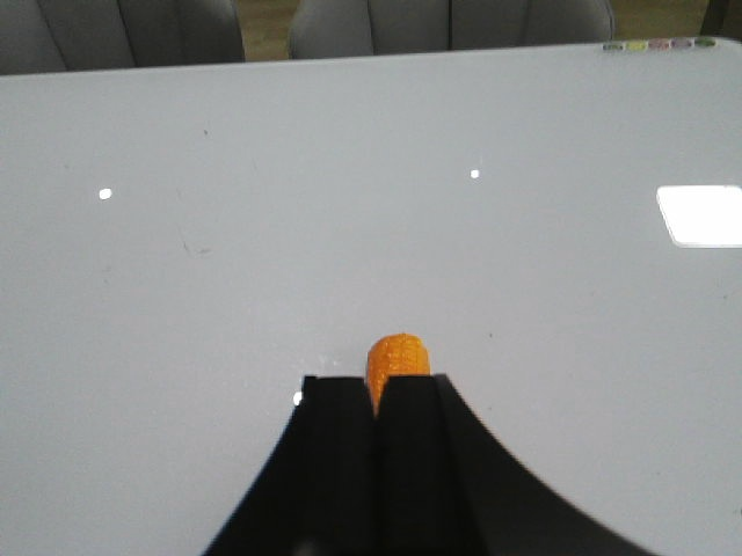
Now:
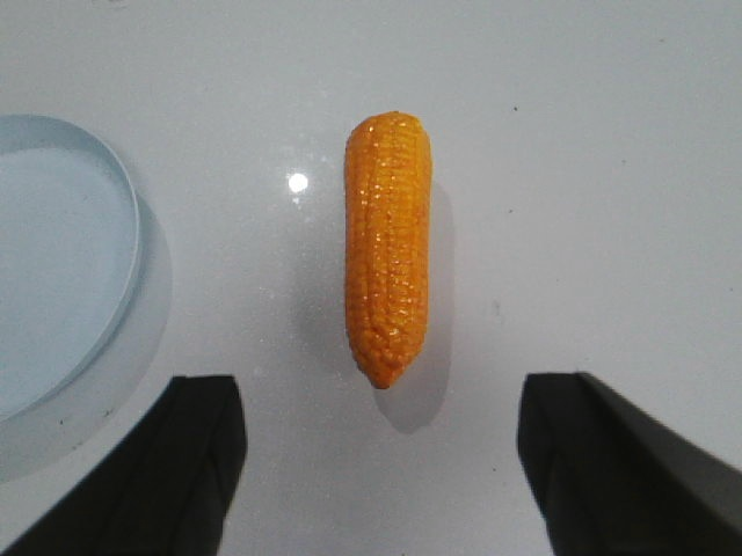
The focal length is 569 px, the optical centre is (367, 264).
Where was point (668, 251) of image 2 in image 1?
[608, 444]
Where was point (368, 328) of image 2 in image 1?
hidden
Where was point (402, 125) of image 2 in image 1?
[408, 342]
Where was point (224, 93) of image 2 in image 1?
[278, 316]
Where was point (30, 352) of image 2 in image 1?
[110, 511]
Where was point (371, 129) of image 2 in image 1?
[386, 344]
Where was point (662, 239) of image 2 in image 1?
[603, 434]
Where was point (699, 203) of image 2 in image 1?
[628, 408]
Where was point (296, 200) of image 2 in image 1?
hidden
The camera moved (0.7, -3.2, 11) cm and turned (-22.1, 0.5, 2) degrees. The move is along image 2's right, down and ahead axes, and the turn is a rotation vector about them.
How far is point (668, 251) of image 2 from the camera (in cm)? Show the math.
Match in image 1: (608, 444)
Lens distortion: small
Without the rotation = (608, 444) rotated by (22.1, -0.5, -2) degrees = (595, 211)
Parallax in x = 595 - 668 = -73 px
Pixels from centre = 595 - 367 = 228 px
Depth = (focal length × move right - pixels from centre × move ahead) / parallax = (569 × 0.7 - 228 × 11) / (-73) = (398.3 - 2508) / (-73) = -2109.7 / (-73) = 28.9 cm
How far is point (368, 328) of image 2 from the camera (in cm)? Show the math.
Match in image 1: hidden, so can't triangulate
Estimated depth ≈ 24.9 cm
